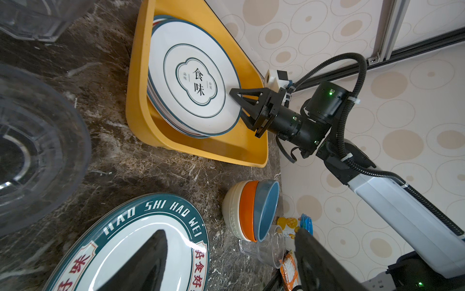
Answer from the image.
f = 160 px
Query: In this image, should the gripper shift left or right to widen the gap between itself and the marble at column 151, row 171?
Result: right
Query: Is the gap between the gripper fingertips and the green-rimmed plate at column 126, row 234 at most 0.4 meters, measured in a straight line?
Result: yes
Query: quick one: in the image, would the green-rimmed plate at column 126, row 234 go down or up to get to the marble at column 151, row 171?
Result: up
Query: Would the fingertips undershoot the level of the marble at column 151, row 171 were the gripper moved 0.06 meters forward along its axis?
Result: yes
